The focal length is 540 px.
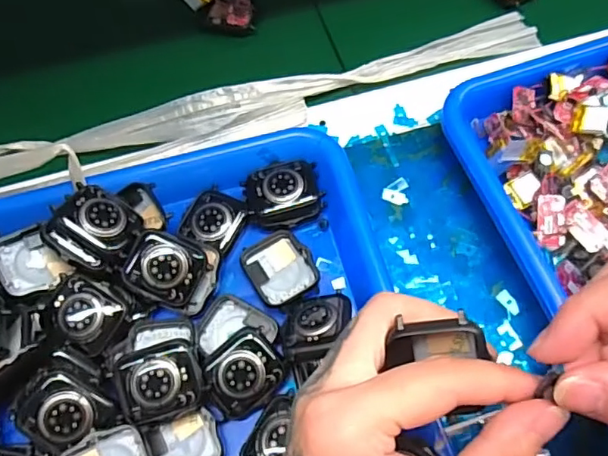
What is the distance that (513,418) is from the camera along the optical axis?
0.183 m

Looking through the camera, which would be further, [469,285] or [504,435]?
[469,285]

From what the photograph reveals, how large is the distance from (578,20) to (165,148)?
1.517 m

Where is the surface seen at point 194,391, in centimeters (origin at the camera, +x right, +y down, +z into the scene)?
(-5.6, 8.5, 28.4)

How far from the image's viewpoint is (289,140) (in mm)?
346

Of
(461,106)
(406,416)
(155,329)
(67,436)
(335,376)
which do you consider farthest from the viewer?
(461,106)

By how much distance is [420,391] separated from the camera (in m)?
0.180

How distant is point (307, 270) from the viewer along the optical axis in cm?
32.7

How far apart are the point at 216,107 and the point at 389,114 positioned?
121 mm

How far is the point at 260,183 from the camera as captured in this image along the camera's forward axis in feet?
1.114

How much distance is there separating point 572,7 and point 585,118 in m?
1.424

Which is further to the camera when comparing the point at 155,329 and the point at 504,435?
the point at 155,329

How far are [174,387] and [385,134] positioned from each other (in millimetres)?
214

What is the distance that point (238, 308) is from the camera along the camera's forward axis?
31.9 centimetres

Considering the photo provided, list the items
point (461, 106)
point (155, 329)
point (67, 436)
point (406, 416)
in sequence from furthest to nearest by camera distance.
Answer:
point (461, 106), point (155, 329), point (67, 436), point (406, 416)

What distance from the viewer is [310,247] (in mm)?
342

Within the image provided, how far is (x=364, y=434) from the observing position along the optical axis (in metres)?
0.171

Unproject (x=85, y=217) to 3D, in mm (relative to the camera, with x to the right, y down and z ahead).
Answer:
(-122, -6, 310)

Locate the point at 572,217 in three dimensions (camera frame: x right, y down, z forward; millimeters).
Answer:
(153, -6, 304)

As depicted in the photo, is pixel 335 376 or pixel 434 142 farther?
pixel 434 142

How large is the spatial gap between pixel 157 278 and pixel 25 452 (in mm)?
107

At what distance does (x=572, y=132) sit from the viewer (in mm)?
340

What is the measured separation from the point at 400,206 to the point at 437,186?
2.9cm
